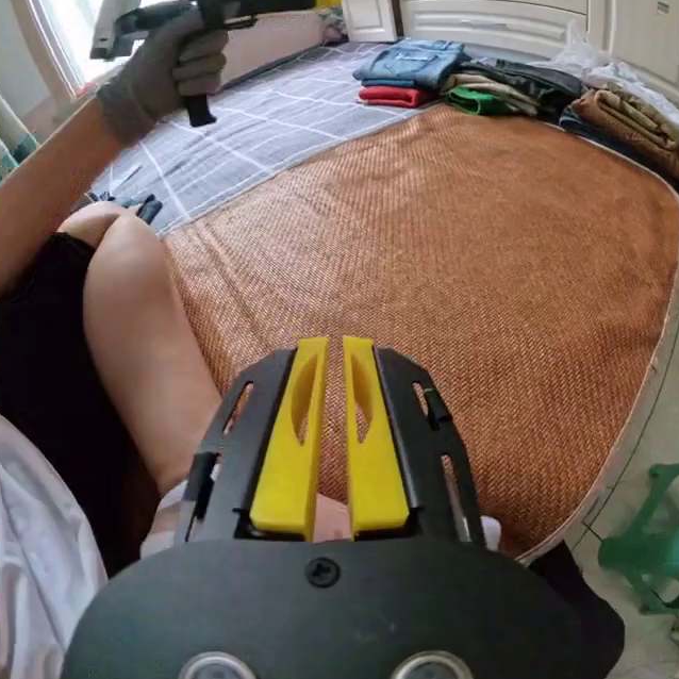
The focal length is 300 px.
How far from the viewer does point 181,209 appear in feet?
1.640

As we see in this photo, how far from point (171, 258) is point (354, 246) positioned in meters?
0.279

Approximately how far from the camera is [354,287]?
0.307m

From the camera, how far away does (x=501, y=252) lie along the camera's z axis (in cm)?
30.1

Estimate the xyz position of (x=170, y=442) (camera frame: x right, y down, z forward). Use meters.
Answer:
(-0.127, 0.076, 0.196)

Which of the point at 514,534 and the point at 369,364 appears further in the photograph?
the point at 514,534

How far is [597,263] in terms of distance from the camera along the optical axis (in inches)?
10.50

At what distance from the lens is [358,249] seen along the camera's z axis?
340 mm

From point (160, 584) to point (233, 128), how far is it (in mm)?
1041

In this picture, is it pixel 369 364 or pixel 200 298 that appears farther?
pixel 200 298

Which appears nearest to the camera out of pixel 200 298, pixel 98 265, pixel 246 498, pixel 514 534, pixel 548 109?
pixel 246 498

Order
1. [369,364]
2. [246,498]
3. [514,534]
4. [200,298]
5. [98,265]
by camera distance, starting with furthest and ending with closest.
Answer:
[200,298] > [98,265] > [514,534] > [369,364] > [246,498]

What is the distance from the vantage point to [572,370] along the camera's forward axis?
8.32 inches

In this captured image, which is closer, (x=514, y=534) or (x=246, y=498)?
(x=246, y=498)

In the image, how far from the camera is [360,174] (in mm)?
444

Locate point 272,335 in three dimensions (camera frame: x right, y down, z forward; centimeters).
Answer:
(-6.6, -0.4, 28.9)

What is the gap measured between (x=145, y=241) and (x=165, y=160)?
73.7 centimetres

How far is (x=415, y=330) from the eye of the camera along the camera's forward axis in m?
0.267

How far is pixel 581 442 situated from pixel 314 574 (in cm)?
24.0

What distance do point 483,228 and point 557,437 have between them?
0.255 m

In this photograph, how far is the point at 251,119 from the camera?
770 millimetres

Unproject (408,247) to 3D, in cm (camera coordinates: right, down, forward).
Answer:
(7.8, -10.6, 32.9)

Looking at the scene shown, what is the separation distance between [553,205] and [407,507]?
45.7cm
